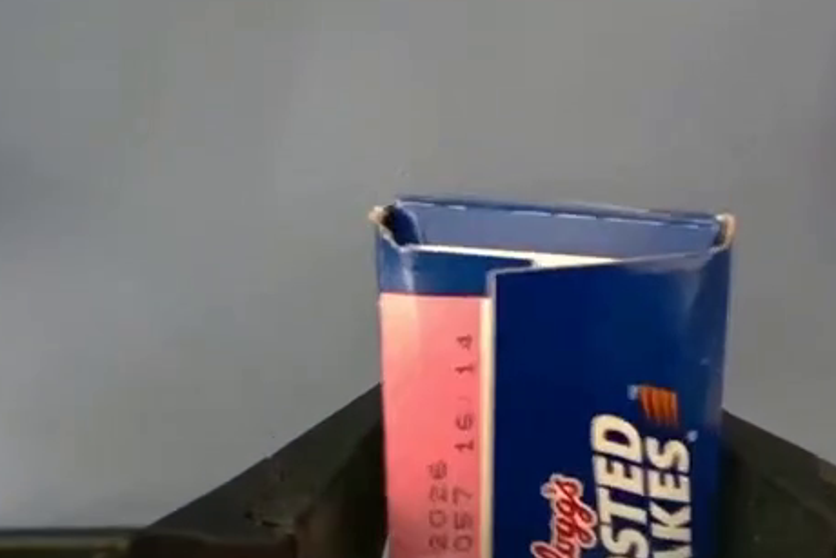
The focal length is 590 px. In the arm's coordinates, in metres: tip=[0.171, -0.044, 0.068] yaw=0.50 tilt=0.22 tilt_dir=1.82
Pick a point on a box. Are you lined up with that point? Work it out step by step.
Box: pixel (553, 306)
Spot straight below the gripper: (526, 408)
Error right in the image ≈ -0.003 m
Error up in the image ≈ 0.026 m
Image right, in the arm's axes = (cos(yaw), sin(yaw)) = (cos(0.50), sin(0.50)) = (0.878, 0.479)
Image up, in the arm's axes = (-sin(yaw), cos(yaw)) = (-0.479, 0.878)
Move = error right × image right + error up × image up = -0.003 × (0.878, 0.479) + 0.026 × (-0.479, 0.878) = (-0.015, 0.021) m
Target = tip + move = (0.171, -0.044) + (-0.015, 0.021) = (0.156, -0.023) m
Length of the move = √((-0.015)² + 0.021²) = 0.026 m
Lined up (within 0.02 m)? 0.026 ≥ 0.02, so no
